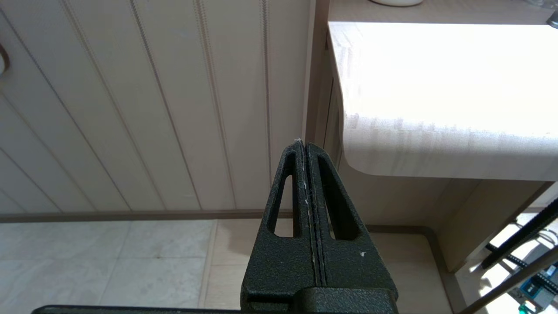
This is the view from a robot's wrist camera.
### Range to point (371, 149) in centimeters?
26.3 cm

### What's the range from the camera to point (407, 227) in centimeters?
111.3 cm

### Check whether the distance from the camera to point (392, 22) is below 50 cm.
Yes

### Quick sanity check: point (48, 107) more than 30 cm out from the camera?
Yes

